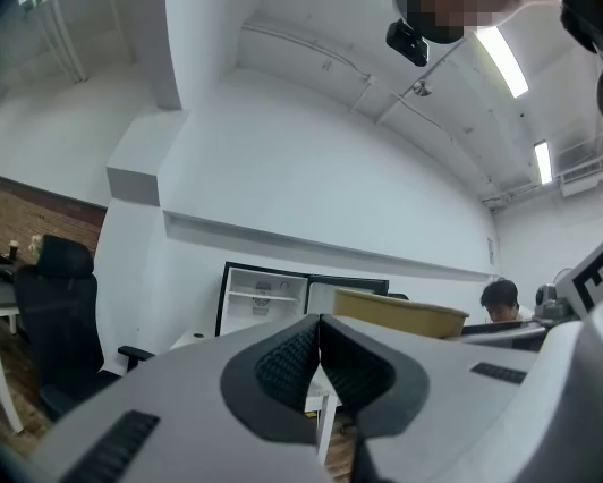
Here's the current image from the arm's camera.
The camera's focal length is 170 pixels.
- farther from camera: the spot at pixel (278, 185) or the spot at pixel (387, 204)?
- The spot at pixel (387, 204).
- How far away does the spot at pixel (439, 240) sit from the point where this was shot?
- 1.73 meters.
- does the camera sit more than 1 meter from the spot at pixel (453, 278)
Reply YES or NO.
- YES.
